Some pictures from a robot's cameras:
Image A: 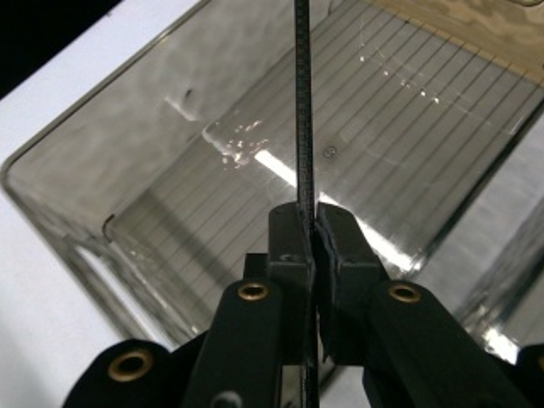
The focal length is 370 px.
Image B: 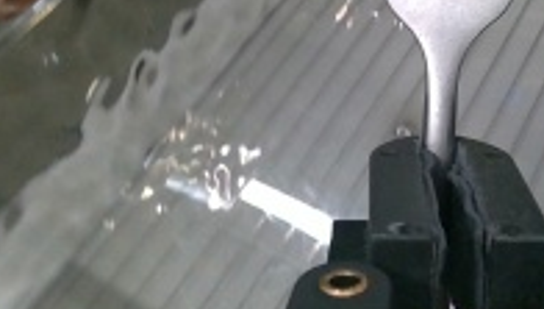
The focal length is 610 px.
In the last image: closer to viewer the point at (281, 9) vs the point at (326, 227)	point at (326, 227)
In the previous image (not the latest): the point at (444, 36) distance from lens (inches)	9.5
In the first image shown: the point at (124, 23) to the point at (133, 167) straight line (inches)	6.2
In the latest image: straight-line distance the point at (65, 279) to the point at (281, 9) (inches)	4.9
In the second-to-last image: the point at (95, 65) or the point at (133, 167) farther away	point at (95, 65)
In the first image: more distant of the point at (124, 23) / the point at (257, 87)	point at (124, 23)
